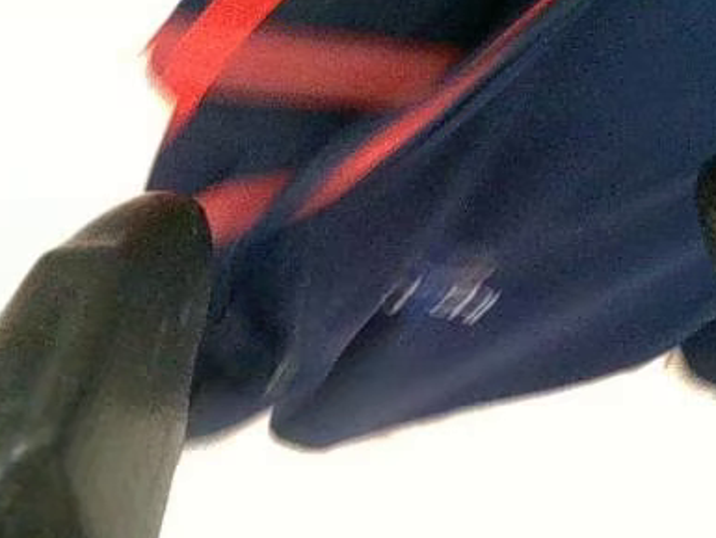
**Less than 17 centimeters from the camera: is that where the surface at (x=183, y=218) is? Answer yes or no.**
yes

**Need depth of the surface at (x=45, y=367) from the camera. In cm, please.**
That's 6.0 centimeters.

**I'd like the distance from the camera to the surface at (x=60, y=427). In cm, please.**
It's roughly 5.9 centimeters from the lens.

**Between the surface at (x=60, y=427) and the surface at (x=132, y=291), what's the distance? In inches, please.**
0.6 inches

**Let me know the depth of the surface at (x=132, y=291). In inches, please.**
2.8 inches, roughly.

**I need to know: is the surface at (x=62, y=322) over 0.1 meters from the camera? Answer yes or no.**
no

